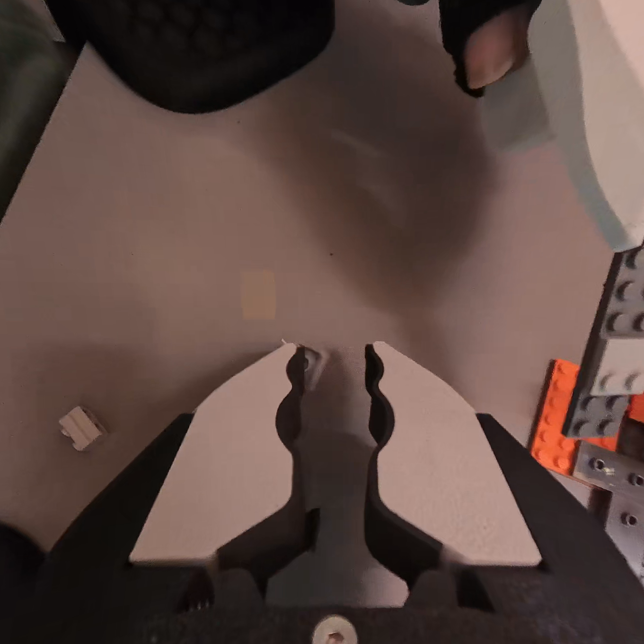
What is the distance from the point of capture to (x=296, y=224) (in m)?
0.195

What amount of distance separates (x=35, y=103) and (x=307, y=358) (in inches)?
7.74

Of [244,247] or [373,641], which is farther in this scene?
[244,247]

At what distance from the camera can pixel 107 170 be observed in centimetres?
20.8

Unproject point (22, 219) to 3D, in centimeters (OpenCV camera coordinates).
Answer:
(-14.3, -4.7, 19.8)

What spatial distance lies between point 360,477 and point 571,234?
156mm

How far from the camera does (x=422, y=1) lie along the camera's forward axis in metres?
0.191

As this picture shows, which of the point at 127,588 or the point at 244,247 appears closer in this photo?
the point at 127,588

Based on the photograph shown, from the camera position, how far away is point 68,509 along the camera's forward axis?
0.487 ft

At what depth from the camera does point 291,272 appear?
0.610 feet

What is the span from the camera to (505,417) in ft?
0.521

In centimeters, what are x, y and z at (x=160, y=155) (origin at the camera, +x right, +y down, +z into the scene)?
(-8.1, -8.2, 21.1)

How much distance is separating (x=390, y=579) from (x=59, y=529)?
13.3cm

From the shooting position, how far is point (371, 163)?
208 mm

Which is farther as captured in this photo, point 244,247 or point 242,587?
point 244,247

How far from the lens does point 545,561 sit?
0.056 m

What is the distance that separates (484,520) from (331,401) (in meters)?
0.102

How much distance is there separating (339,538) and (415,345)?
8.9cm

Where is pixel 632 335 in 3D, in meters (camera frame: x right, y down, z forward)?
(0.082, 0.004, 0.097)

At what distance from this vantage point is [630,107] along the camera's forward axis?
8.1cm

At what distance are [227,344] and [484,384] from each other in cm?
11.6
